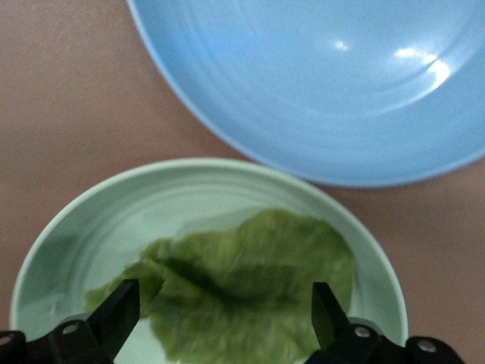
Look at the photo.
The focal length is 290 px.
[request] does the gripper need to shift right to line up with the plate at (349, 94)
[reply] yes
